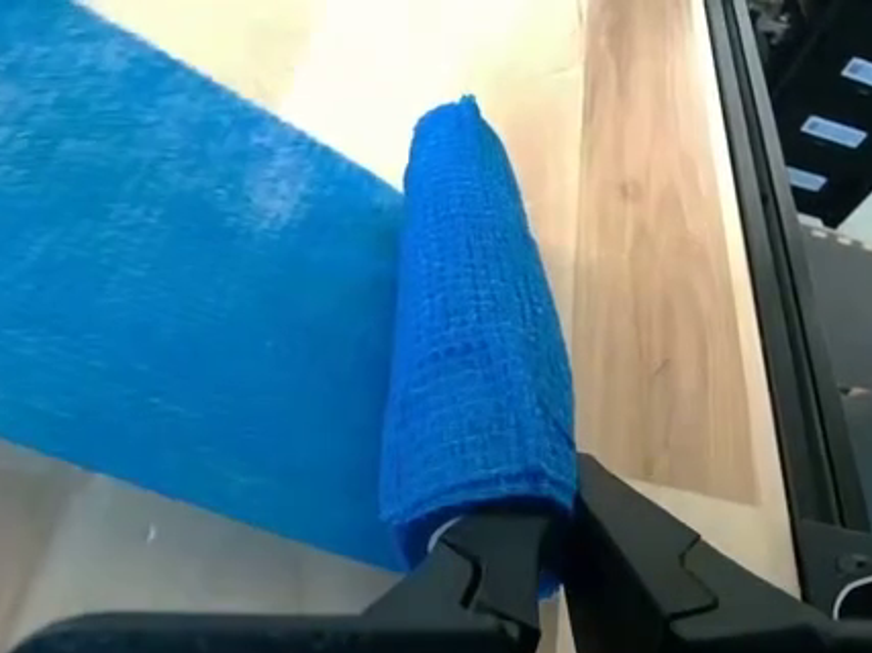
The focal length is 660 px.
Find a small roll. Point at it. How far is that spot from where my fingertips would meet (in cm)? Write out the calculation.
Where the fingertips would meet: at (539, 488), depth ≈ 11.0 cm
Small roll: at (478, 368), depth ≈ 10.2 cm
Ahead = object depth - fingertip depth = 10.2 - 11.0 = -0.8 cm
Right of the fingertips ≈ -1.0 cm
Down from the fingertips ≈ -2.0 cm
Straight-line distance = sqrt(ahead^2 + right^2 + down^2) = sqrt((-0.8)^2 + (-1.0)^2 + (-2.0)^2) = 2.4 cm
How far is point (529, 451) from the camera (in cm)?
9.0
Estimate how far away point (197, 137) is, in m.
0.16
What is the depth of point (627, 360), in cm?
16.2
